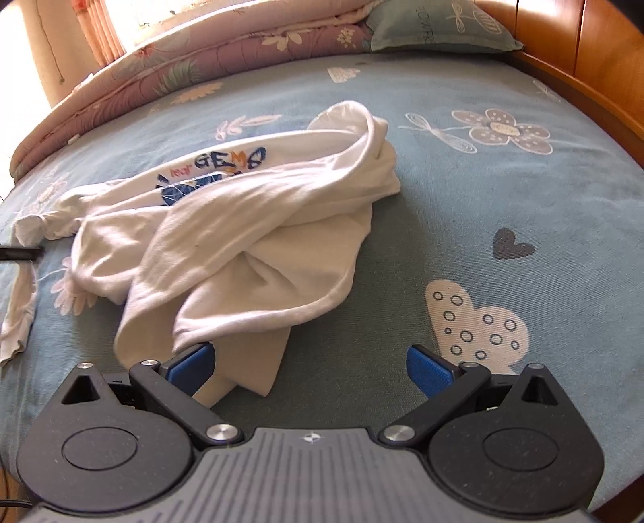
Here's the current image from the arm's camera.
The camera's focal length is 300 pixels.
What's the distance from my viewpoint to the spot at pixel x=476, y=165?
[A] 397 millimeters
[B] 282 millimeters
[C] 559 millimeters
[B]
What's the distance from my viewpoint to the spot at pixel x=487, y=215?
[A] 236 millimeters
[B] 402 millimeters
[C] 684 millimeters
[A]
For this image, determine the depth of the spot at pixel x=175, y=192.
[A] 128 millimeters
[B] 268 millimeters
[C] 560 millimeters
[B]
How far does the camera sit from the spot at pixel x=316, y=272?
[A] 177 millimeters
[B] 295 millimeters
[A]
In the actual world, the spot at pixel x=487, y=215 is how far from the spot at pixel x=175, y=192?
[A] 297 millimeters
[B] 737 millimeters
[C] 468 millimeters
[A]
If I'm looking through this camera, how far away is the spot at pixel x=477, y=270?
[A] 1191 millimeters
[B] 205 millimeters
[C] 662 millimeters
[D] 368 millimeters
[B]
